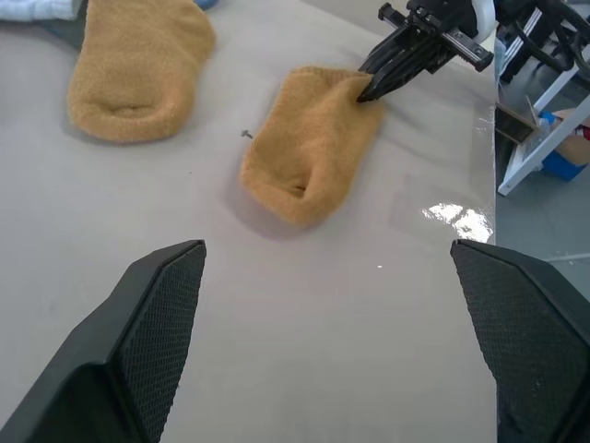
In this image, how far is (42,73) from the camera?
0.731ft

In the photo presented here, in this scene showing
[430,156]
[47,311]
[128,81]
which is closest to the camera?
[47,311]

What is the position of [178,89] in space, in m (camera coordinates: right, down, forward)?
(-0.073, -0.083, 0.223)

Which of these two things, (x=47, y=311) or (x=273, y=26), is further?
(x=273, y=26)

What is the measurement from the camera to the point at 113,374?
0.057 m

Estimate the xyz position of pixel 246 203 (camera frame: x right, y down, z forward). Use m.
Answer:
(-0.027, -0.011, 0.201)

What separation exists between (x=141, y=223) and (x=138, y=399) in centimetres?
12.9

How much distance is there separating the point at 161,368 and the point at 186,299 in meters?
0.019

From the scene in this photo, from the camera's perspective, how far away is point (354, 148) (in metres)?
0.237

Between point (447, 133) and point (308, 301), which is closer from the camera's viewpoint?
point (308, 301)

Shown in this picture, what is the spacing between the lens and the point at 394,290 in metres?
0.188

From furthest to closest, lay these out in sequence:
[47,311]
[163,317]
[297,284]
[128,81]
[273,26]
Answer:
[273,26] → [128,81] → [297,284] → [47,311] → [163,317]

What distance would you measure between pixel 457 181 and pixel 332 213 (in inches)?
4.35

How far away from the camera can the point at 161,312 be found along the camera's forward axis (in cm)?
7.2

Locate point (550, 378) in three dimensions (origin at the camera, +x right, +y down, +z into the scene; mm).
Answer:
(45, 27, 63)

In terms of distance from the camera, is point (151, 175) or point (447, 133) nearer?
point (151, 175)

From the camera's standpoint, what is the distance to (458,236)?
8.88 inches

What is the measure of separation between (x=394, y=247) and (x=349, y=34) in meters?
0.262

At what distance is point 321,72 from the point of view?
10.46 inches

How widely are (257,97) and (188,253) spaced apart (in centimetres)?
20.2

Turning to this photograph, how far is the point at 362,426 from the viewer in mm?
144

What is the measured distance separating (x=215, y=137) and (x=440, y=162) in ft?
0.535

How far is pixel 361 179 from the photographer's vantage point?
0.236 m
